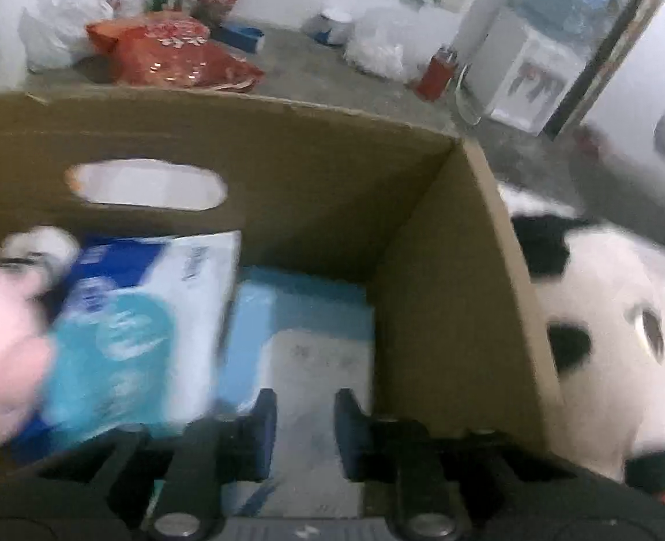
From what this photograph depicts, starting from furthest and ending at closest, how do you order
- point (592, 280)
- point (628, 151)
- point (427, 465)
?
point (628, 151)
point (592, 280)
point (427, 465)

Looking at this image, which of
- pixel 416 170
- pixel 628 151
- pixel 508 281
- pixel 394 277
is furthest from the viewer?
pixel 628 151

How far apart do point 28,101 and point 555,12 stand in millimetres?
1395

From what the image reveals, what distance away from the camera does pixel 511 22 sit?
1129 mm

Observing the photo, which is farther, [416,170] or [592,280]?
[416,170]

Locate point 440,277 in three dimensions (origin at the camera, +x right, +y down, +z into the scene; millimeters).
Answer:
(43, 2, 166)

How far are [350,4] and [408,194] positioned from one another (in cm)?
134.4

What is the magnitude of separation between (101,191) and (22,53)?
107.7cm

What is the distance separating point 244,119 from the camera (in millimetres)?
161

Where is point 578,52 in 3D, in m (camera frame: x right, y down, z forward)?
(0.809, -0.714, 1.098)

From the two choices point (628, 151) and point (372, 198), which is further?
point (628, 151)

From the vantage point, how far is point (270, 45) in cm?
119.4

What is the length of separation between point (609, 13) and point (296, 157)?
1447 millimetres

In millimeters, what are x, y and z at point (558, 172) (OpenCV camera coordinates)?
(757, -331, 1270)

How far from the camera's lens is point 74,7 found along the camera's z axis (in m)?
0.802

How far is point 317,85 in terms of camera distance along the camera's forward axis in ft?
3.688

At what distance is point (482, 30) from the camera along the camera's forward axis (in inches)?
49.87

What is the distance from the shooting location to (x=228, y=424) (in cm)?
9.6

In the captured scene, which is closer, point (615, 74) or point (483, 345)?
point (483, 345)

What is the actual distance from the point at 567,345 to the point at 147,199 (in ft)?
0.625

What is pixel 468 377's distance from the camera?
13.6cm

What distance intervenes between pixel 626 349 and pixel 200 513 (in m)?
0.161

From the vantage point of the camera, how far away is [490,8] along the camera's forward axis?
3.931 ft
